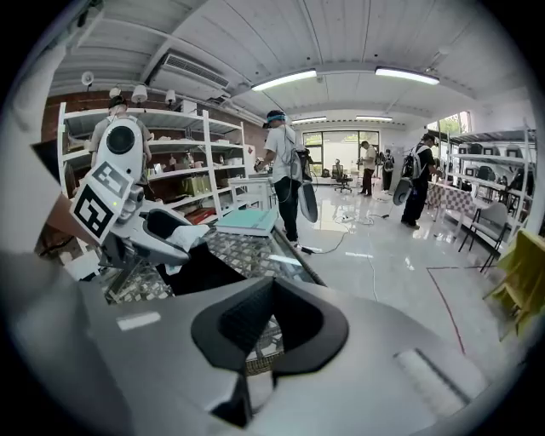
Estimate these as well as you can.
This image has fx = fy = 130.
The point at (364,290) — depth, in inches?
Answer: I'd estimate 34 in.
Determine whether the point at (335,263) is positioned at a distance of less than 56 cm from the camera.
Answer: no
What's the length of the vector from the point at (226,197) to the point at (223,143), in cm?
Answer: The distance is about 126 cm.
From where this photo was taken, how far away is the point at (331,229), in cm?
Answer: 186 cm, roughly.
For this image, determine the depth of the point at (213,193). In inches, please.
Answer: Roughly 83 in.
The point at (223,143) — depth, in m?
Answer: 2.16 m or so.
